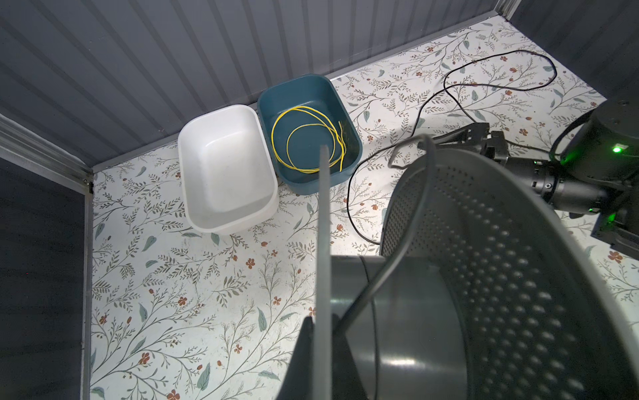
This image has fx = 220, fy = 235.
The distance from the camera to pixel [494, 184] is 8.7 centimeters.
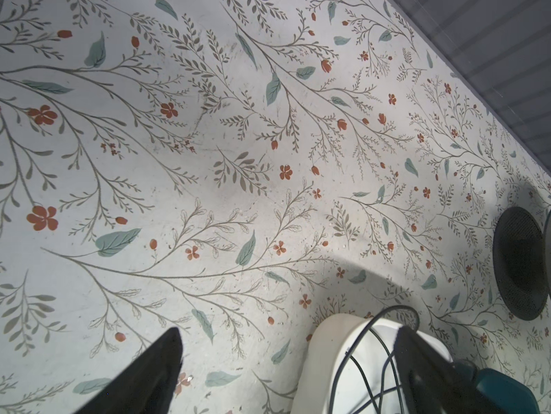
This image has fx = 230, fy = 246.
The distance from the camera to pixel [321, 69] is 29.5 centimeters.
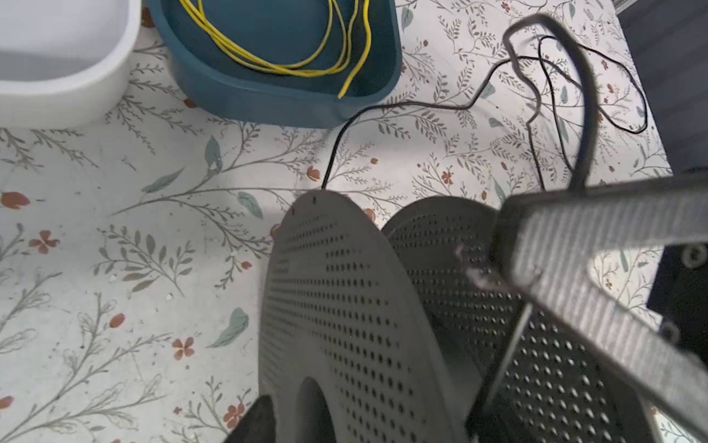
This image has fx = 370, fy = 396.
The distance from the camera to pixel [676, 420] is 6.5 centimeters.
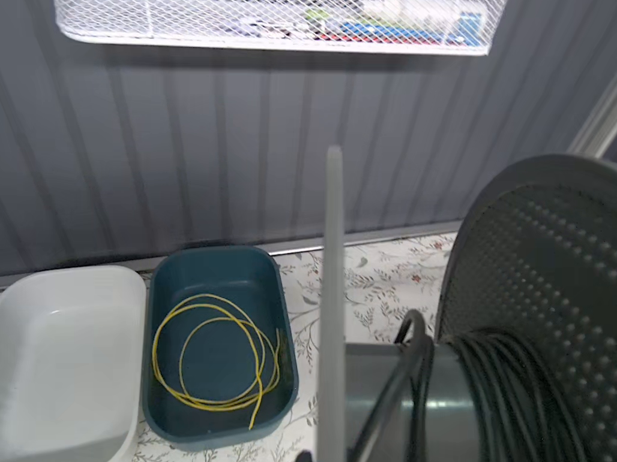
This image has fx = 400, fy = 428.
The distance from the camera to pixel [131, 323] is 54.5 centimeters.
